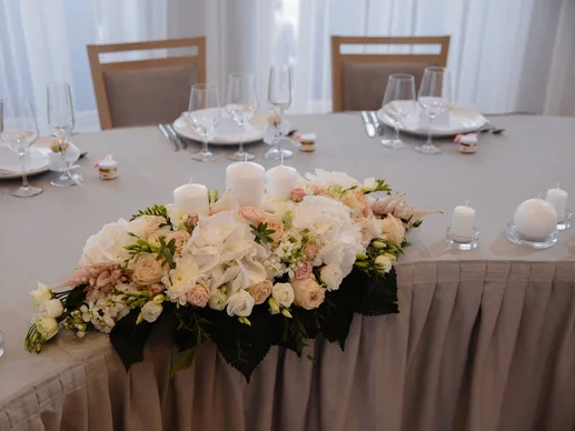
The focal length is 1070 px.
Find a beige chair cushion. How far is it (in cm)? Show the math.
Pixel: (149, 94)
Edge pixels: (109, 103), (196, 81)
Span in the image = sqrt((196 - 109)^2 + (103 - 81)^2) = 90 px
Real span: about 29.3 cm
Depth = focal length * real span / span in the image = 1070 * 29.3 / 90 = 348.3 cm
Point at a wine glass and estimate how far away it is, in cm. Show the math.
Pixel: (61, 128)
Edge pixels: (57, 82), (68, 186)
Span in the image = sqrt((68 - 57)^2 + (186 - 82)^2) = 105 px
Real span: about 24.6 cm
Depth = focal length * real span / span in the image = 1070 * 24.6 / 105 = 250.7 cm
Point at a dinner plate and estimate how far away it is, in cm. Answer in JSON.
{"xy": [8, 161], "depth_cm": 263.2}
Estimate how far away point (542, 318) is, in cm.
229.8
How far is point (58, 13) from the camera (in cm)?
450.2
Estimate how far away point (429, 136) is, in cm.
286.9
